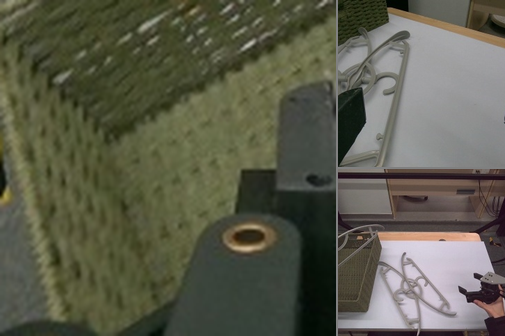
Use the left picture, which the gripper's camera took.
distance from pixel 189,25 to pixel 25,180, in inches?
6.0
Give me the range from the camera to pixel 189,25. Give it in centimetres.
37.2
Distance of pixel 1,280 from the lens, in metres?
1.207
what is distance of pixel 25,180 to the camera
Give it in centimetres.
26.5
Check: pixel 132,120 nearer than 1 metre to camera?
Yes.
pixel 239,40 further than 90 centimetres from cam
No.
